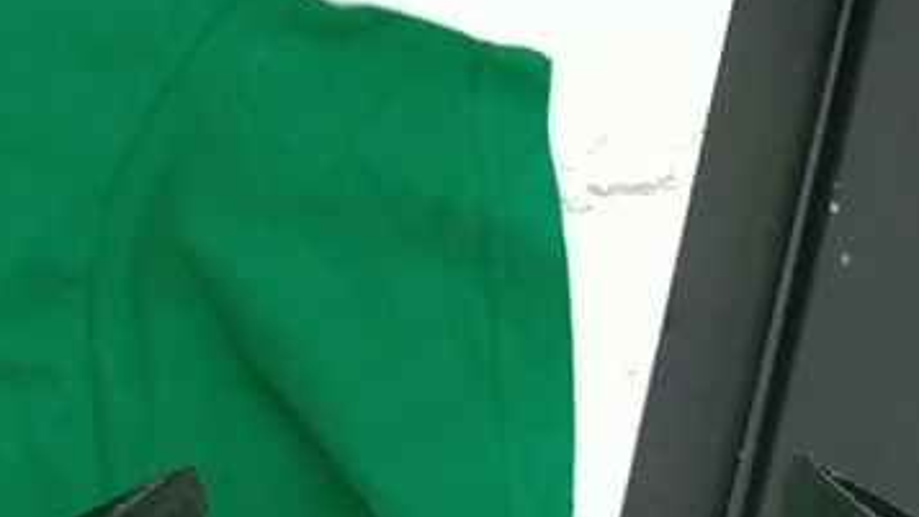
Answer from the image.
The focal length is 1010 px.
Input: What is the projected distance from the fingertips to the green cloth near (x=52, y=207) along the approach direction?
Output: About 122 millimeters along the axis.
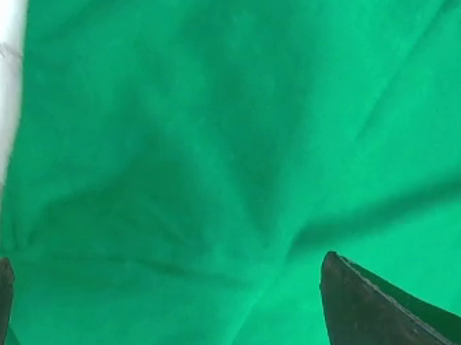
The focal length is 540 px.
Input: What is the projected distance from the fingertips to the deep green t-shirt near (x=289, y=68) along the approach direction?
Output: About 83 millimeters along the axis.
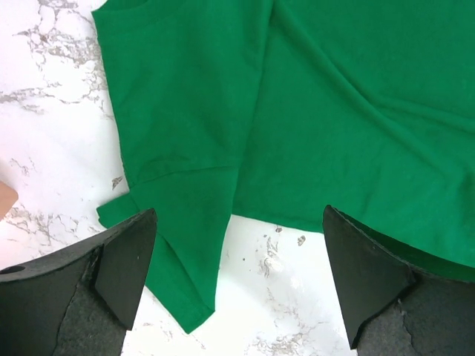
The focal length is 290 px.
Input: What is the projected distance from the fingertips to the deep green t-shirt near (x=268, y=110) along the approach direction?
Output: About 137 millimeters along the axis.
